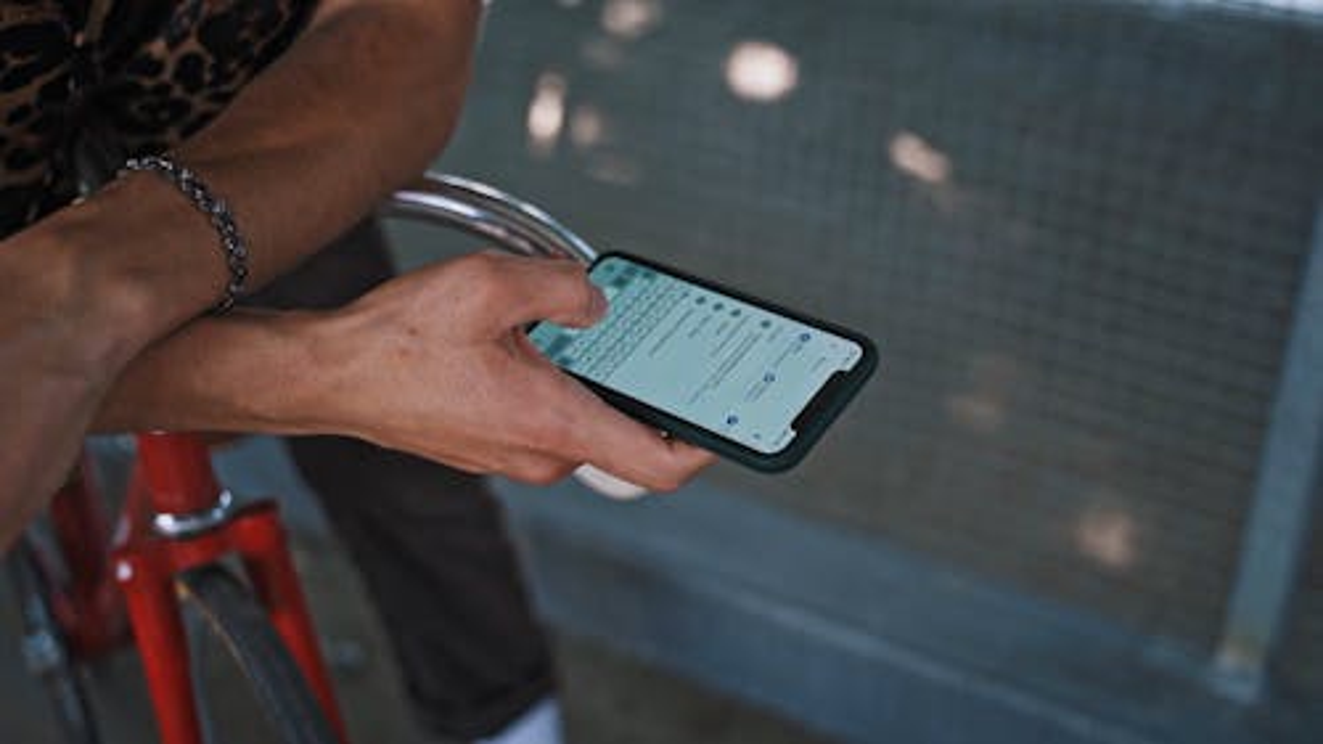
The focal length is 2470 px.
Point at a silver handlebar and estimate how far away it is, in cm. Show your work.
Pixel: (509, 236)
Opposite edges: (453, 176), (644, 493)
Apparent size = √((644 - 453)² + (493 - 176)²) = 370 px
Real size ≈ 14.8 cm
Depth = focal length × real size / apparent size = 2470 × 14.8 / 370 = 98.8 cm
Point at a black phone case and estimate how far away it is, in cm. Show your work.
Pixel: (803, 422)
Opposite edges: (530, 329), (845, 403)
Apparent size = √((845 - 530)² + (403 - 329)²) = 324 px
Real size ≈ 12.2 cm
Depth = focal length × real size / apparent size = 2470 × 12.2 / 324 = 93.0 cm
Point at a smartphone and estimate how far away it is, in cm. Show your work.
Pixel: (710, 361)
Opposite edges: (535, 324), (848, 401)
Apparent size = √((848 - 535)² + (401 - 324)²) = 322 px
Real size ≈ 12.3 cm
Depth = focal length × real size / apparent size = 2470 × 12.3 / 322 = 94.4 cm
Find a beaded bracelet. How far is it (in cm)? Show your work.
Pixel: (213, 213)
Opposite edges: (165, 157), (244, 279)
Apparent size = √((244 - 165)² + (279 - 157)²) = 145 px
Real size ≈ 5.3 cm
Depth = focal length × real size / apparent size = 2470 × 5.3 / 145 = 90.3 cm
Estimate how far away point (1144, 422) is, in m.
1.48
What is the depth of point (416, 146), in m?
1.00
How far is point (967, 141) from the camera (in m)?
1.48
